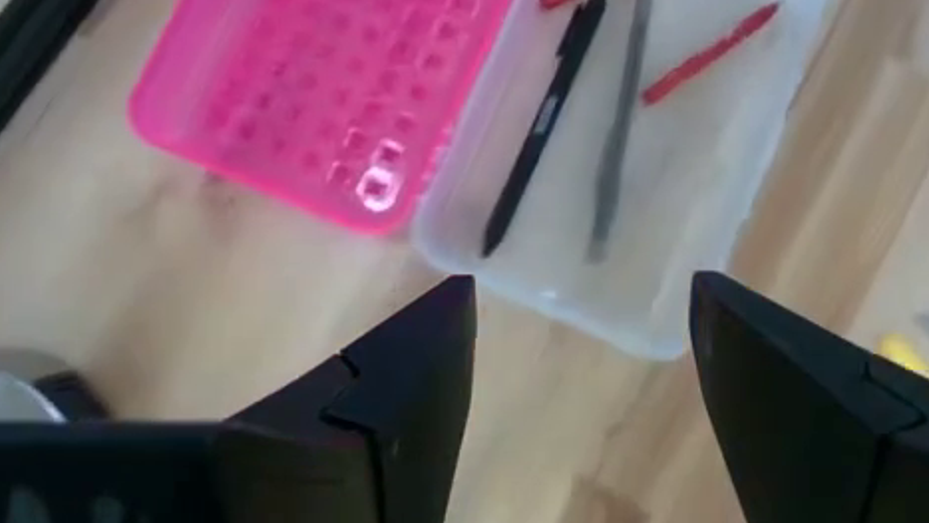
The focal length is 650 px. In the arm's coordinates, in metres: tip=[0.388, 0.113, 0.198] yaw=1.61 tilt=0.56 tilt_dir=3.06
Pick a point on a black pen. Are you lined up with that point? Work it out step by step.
Black pen: at (548, 118)
Where the gripper would land: (519, 321)
Error right in the image ≈ 0.012 m
Error up in the image ≈ 0.095 m
Image right, in the arm's axes = (cos(yaw), sin(yaw)) = (cos(1.61), sin(1.61)) = (-0.039, 0.999)
Image up, in the arm's axes = (-sin(yaw), cos(yaw)) = (-0.999, -0.039)
Move = error right · image right + error up · image up = 0.012 · (-0.039, 0.999) + 0.095 · (-0.999, -0.039) = (-0.095, 0.008) m
New position = tip + move = (0.388, 0.113) + (-0.095, 0.008) = (0.293, 0.121) m
Distance to move = √((-0.095)² + 0.008²) = 0.095 m
Lined up (within 0.02 m)? 0.095 ≥ 0.02, so no
